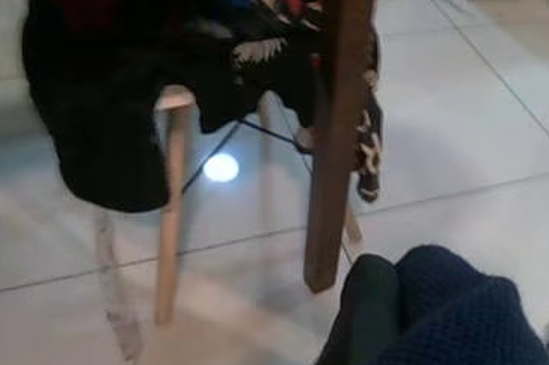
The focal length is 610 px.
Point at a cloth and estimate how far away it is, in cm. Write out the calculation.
Position in the image: (207, 8)
Edge pixels: (29, 81), (321, 53)
Apparent size = √((321 - 29)² + (81 - 53)²) = 293 px
Real size ≈ 33.1 cm
Depth = focal length · real size / apparent size = 610 · 33.1 / 293 = 68.9 cm
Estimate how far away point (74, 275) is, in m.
0.92
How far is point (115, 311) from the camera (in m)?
0.89
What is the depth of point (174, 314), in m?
0.90
